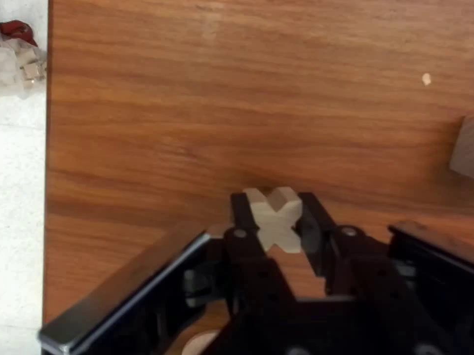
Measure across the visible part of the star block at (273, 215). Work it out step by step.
True span ~ 2.7 cm
Opposite edges: (272, 190), (275, 245)
Span in the image = sqrt((275 - 272)**2 + (245 - 190)**2) = 55 px
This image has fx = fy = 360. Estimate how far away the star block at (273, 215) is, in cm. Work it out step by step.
Depth = focal length * true span / span in the image = 360 * 2.7 / 55 = 17.7 cm
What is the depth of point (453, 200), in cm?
19.4
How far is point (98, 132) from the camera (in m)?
0.19
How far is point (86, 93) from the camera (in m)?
0.18
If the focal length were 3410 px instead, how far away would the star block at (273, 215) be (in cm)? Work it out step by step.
Depth = focal length * true span / span in the image = 3410 * 2.7 / 55 = 167.4 cm
